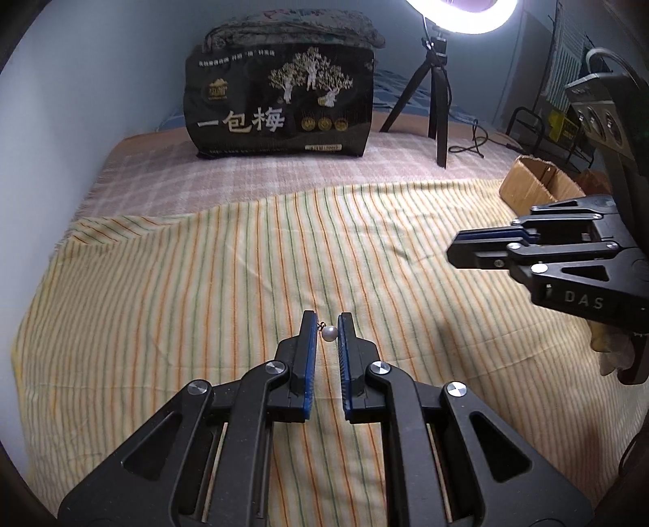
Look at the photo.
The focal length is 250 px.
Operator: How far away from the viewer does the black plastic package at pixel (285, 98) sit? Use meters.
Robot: roughly 0.253 m
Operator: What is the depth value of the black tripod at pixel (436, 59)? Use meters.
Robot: roughly 0.248 m
